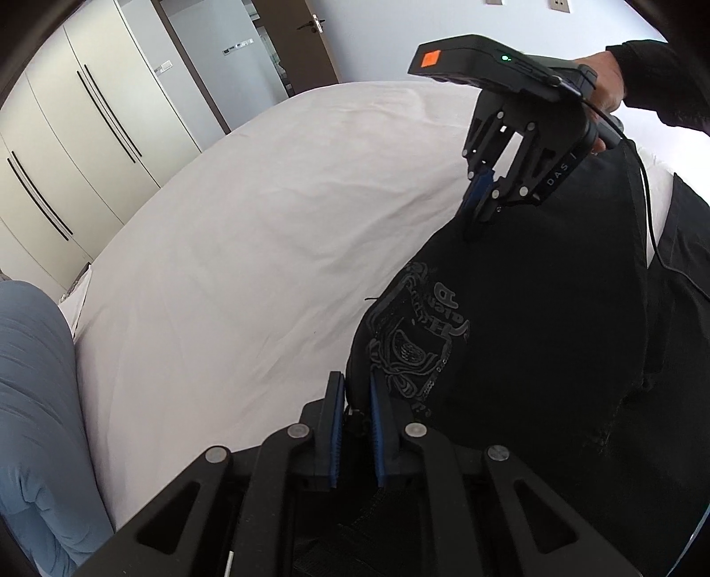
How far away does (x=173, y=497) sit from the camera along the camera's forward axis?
4.5 centimetres

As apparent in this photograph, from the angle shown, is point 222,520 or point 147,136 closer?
point 222,520

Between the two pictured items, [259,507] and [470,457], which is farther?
[470,457]

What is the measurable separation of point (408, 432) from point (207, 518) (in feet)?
0.200

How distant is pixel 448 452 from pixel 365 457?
4.7cm

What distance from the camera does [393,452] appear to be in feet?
0.232

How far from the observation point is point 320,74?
154.3 centimetres

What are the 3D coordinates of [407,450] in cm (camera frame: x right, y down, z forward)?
(1.7, 4.2, 7.2)

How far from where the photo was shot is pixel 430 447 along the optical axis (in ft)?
0.224

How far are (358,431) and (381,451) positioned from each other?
34mm

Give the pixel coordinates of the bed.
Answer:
(266, 249)

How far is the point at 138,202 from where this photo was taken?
1.461 m

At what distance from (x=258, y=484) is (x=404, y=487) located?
3.9 cm

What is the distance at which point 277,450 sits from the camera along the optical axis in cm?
6.7

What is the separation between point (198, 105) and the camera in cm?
154.2

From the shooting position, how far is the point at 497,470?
0.056m

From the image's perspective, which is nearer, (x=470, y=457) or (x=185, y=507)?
(x=185, y=507)

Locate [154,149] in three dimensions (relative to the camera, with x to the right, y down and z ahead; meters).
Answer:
(-1.404, -1.129, 1.309)
